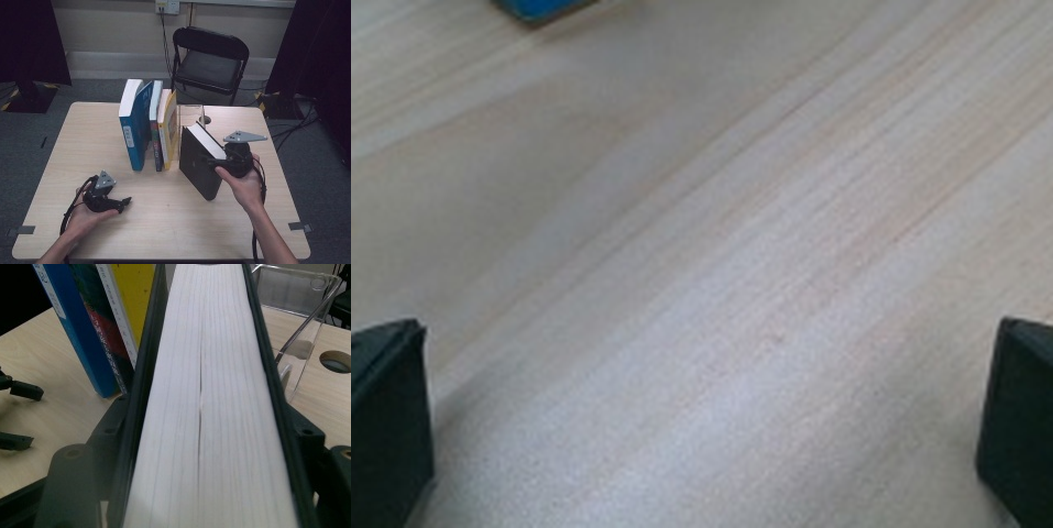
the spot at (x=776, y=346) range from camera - 114 mm
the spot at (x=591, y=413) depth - 106 mm
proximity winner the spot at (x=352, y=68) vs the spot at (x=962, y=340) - the spot at (x=962, y=340)
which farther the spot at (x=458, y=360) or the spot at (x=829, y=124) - the spot at (x=829, y=124)
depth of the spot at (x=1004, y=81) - 151 mm
